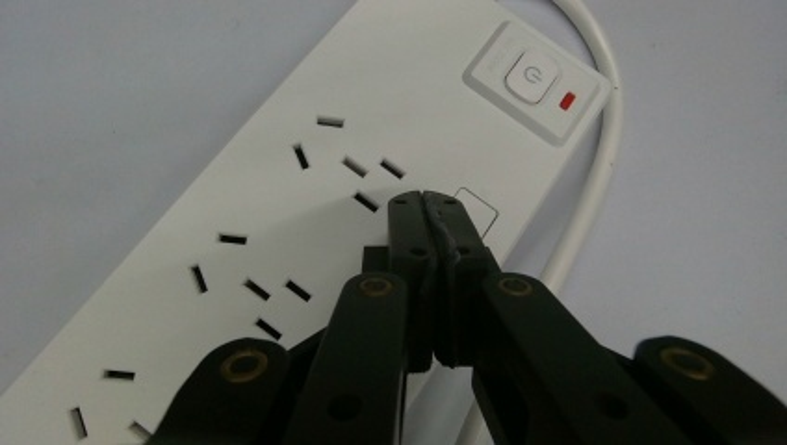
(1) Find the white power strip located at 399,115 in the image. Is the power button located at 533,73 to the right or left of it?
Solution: right
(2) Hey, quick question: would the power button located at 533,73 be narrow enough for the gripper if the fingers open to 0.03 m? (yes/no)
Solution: yes
